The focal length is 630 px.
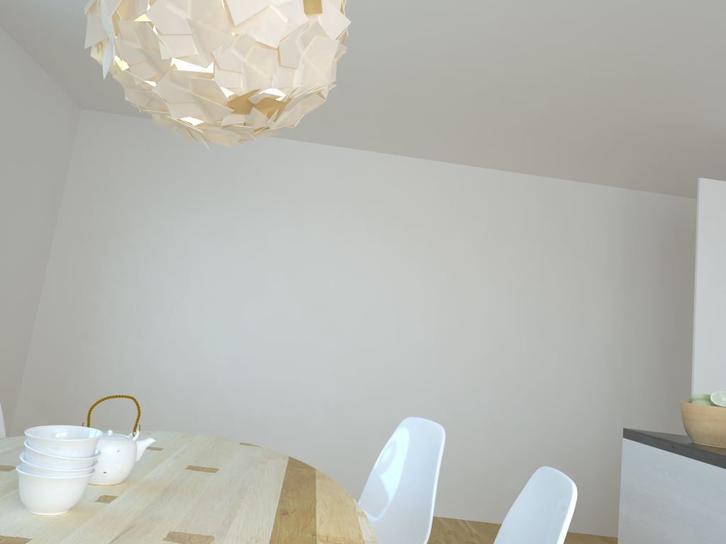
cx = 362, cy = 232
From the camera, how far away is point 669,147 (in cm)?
418

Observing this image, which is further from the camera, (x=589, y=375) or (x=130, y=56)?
(x=589, y=375)

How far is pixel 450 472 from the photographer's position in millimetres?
4682

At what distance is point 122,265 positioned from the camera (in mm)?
4760

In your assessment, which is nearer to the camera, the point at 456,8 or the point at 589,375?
the point at 456,8

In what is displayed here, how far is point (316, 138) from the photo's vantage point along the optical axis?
4920mm

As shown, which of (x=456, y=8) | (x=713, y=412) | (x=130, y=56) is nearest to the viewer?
(x=130, y=56)

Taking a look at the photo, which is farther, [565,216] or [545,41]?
[565,216]

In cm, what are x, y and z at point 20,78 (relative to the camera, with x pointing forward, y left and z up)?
(397, 216, 98)

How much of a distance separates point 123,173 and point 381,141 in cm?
203

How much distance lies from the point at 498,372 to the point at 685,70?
8.53 ft

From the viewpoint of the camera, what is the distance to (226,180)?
494cm

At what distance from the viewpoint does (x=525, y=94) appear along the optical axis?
3.66m

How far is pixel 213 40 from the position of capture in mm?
1316

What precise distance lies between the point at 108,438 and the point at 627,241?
14.9 ft

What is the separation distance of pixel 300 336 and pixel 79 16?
8.59 feet

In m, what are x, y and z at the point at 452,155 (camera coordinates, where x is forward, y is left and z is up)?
(4.91, -0.70, 0.60)

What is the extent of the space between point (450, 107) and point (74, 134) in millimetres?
2932

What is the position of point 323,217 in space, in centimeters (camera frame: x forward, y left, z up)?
(495, 31, 12)

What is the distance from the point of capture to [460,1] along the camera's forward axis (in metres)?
2.80

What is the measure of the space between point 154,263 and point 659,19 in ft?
12.2

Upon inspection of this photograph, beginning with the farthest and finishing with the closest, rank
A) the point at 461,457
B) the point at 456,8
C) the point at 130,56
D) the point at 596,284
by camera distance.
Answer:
the point at 596,284 → the point at 461,457 → the point at 456,8 → the point at 130,56

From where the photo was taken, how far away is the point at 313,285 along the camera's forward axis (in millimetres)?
4846
